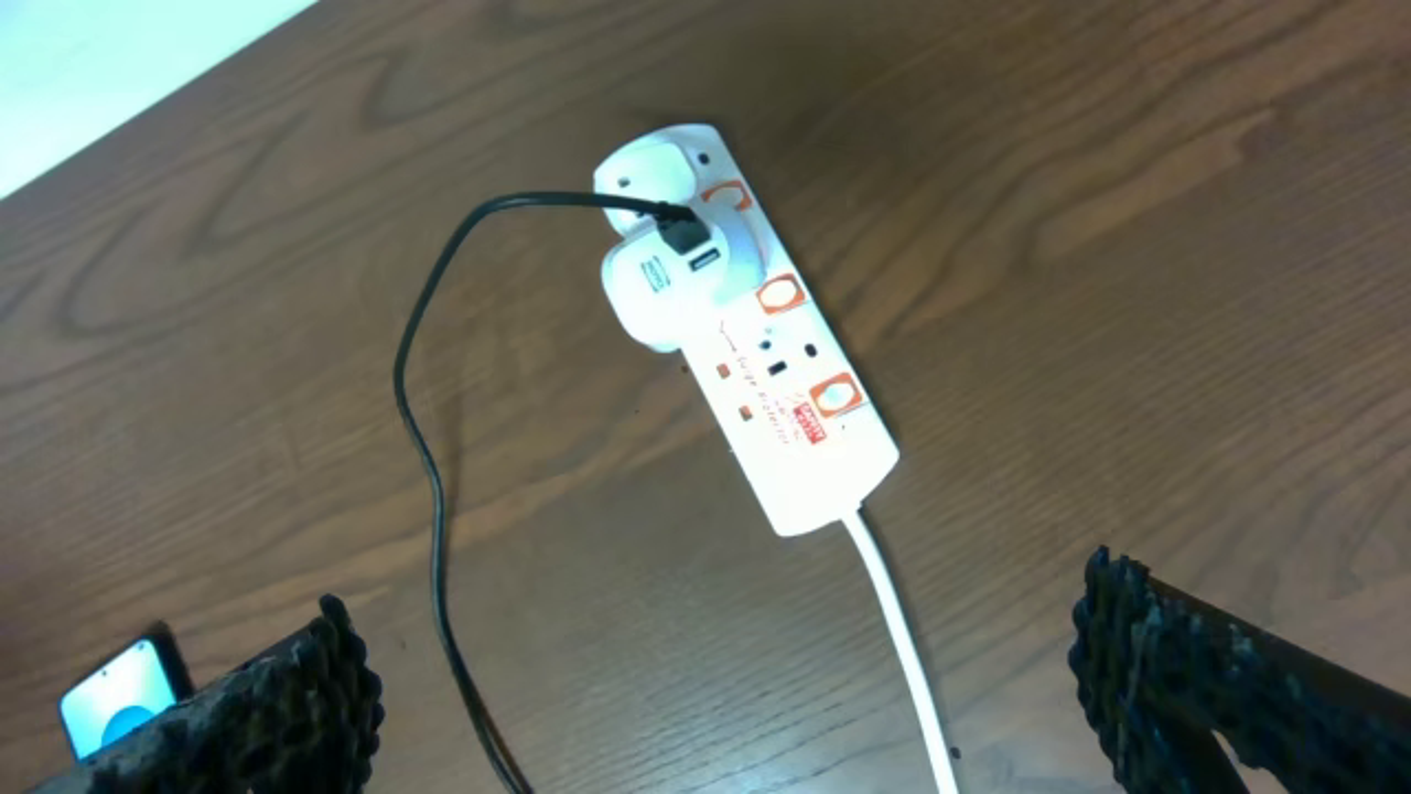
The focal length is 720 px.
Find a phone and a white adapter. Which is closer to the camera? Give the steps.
Phone: pixel (135, 687), depth ≈ 39.0 cm
White adapter: pixel (702, 283), depth ≈ 30.5 cm
Depths: 30.5 < 39.0
Closer to the camera: white adapter
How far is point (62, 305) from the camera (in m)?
0.449
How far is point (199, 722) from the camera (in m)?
0.067
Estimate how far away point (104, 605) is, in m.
0.412
